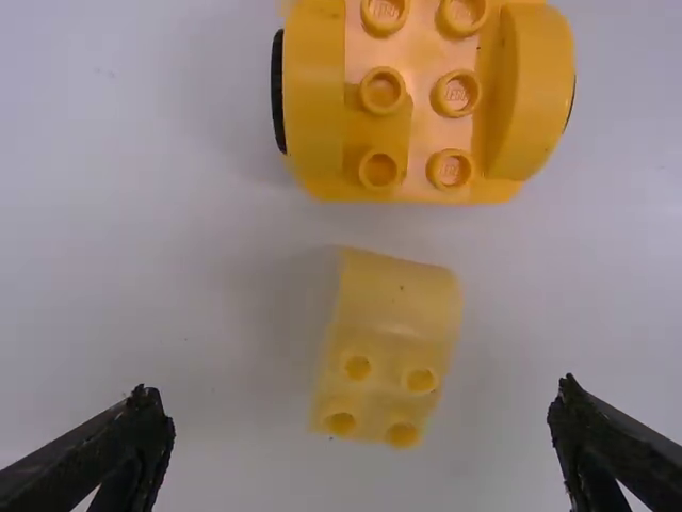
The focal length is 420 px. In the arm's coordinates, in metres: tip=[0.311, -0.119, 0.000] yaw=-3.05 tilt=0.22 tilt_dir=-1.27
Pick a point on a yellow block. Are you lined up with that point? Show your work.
Yellow block: pixel (388, 346)
Going straight down, the gripper lands at: (353, 390)
Error right in the image ≈ 0.008 m
Error up in the image ≈ 0.012 m
Image right, in the arm's axes = (cos(yaw), sin(yaw)) = (cos(-3.05), sin(-3.05)) = (-0.996, -0.091)
Image up, in the arm's axes = (-sin(yaw), cos(yaw)) = (0.091, -0.996)
Move = error right * image right + error up * image up = 0.008 * (-0.996, -0.091) + 0.012 * (0.091, -0.996) = (-0.007, -0.013) m
New position = tip + move = (0.311, -0.119) + (-0.007, -0.013) = (0.304, -0.132) m
Distance to move = sqrt((-0.007)^2 + (-0.013)^2) = 0.015 m
Lined up (within 0.02 m)? 0.015 < 0.02, so yes
